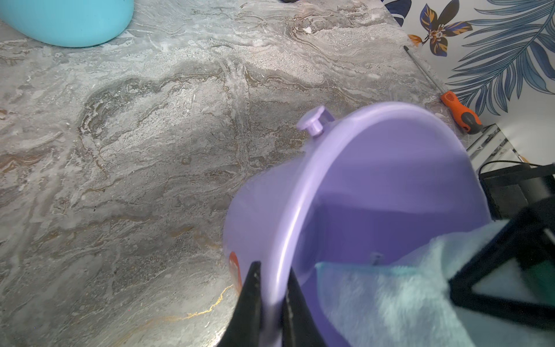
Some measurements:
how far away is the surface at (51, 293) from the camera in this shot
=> 201mm
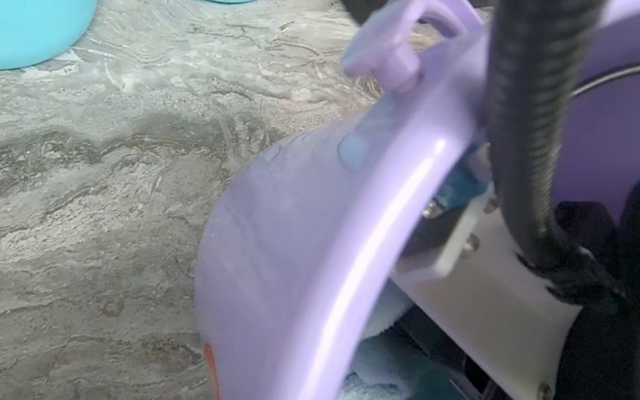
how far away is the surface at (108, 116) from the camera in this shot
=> 348mm
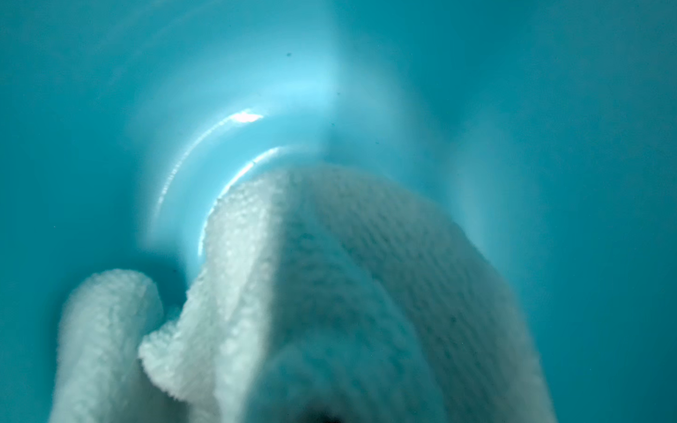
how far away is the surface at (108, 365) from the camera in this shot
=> 94mm
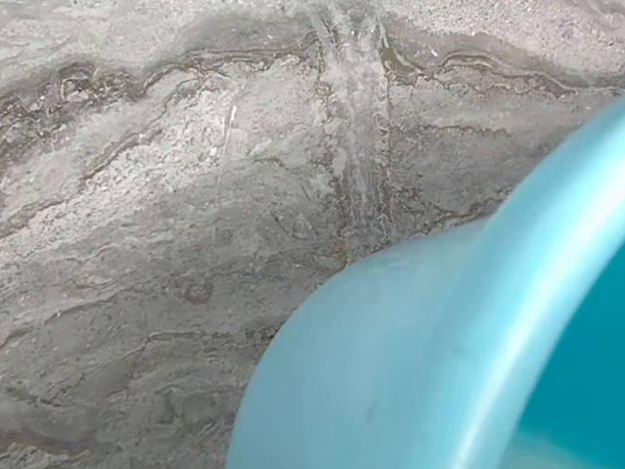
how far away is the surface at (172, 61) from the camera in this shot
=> 334mm
